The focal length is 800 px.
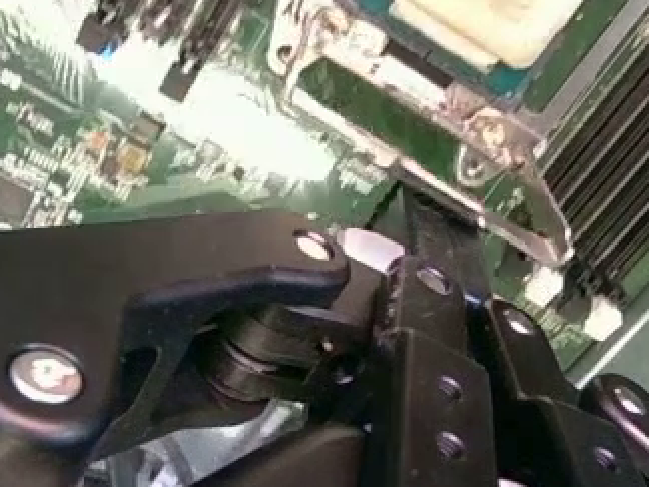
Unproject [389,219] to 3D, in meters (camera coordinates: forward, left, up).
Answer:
(0.157, -0.013, 0.005)

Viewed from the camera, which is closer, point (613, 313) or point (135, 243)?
point (135, 243)

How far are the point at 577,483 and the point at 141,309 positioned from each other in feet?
0.17

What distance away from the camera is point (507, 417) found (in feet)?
0.35

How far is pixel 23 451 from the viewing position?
0.214 ft

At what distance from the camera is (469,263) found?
0.14 metres

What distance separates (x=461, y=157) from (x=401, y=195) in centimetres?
5.6

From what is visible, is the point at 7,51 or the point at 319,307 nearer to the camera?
the point at 319,307

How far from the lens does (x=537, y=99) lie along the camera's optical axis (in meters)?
0.20

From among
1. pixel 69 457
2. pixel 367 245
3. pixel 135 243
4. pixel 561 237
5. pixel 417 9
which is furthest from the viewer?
pixel 561 237

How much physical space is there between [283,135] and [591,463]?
134 millimetres

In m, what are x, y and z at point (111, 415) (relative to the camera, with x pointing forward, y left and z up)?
(0.072, 0.019, -0.016)

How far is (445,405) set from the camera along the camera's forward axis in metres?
0.09

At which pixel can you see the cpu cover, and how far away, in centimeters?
(355, 45), 18.9 centimeters

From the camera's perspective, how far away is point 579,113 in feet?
0.65

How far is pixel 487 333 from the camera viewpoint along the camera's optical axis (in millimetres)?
125

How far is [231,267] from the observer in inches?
3.99

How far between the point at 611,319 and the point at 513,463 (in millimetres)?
119
